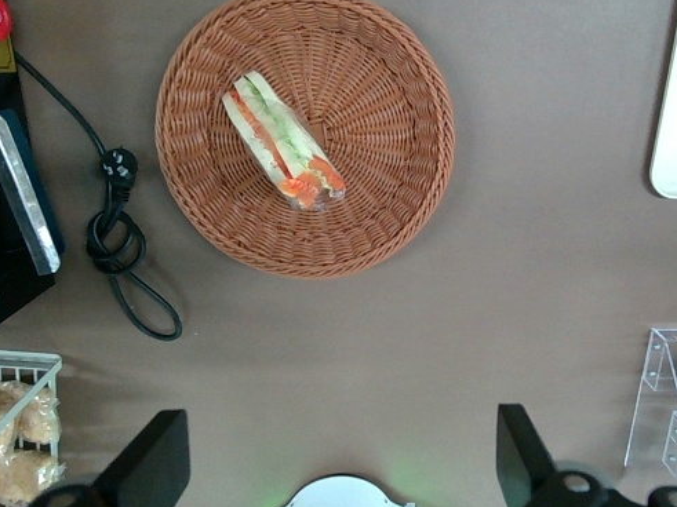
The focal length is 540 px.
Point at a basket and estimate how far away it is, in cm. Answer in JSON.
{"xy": [388, 50], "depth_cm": 54.3}
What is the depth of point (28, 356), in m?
0.619
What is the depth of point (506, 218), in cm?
63.5
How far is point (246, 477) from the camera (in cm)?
69.6
